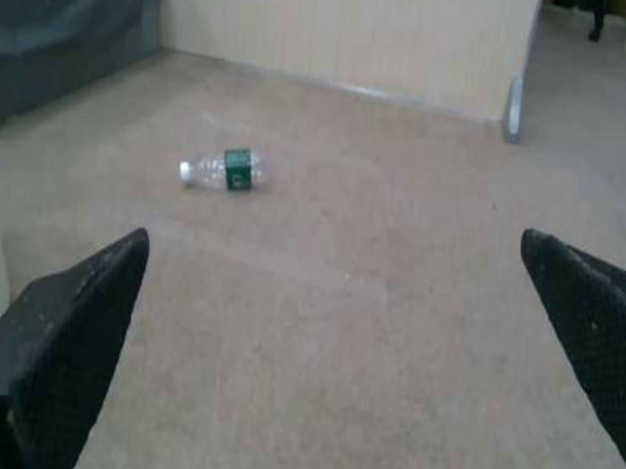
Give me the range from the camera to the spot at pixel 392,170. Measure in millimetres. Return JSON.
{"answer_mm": 1077}

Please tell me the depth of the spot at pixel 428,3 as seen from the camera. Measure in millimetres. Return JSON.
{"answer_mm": 1353}

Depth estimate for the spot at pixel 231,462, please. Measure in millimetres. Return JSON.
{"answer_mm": 476}

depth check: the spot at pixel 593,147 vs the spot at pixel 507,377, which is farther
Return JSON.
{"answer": "spot at pixel 593,147"}

